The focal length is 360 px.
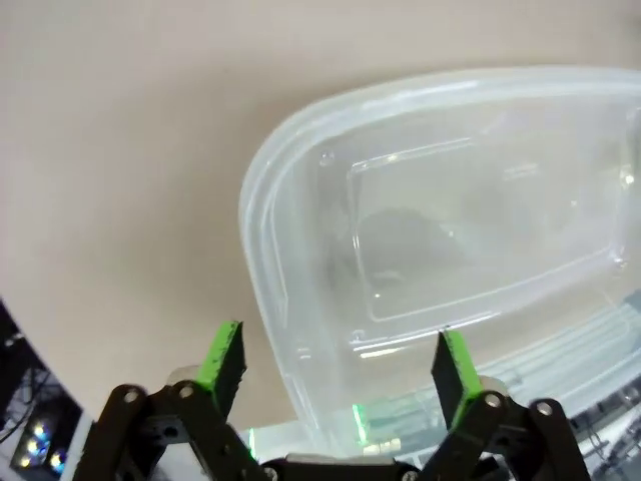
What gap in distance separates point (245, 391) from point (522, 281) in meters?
0.235

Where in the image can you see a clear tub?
[261, 229]

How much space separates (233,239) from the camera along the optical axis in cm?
21.1

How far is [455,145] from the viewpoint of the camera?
0.199 m

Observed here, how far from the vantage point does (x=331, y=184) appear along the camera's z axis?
20.2 cm

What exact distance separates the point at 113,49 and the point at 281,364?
23.1 centimetres

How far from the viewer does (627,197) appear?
0.760ft

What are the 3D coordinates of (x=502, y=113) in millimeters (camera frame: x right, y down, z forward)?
(110, -80, 192)

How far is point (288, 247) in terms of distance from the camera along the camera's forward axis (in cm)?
21.6

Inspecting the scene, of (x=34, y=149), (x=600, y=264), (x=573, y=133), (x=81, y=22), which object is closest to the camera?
(x=81, y=22)

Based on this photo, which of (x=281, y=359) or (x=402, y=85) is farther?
(x=281, y=359)

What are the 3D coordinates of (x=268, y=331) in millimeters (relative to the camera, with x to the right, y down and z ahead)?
(-35, 57, 238)

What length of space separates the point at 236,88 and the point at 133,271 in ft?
0.427

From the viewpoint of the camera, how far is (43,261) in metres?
0.201

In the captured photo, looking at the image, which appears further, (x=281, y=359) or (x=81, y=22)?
(x=281, y=359)

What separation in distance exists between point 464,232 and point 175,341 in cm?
21.3

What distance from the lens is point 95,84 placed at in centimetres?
15.9

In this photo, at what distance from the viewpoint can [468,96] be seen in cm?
18.6
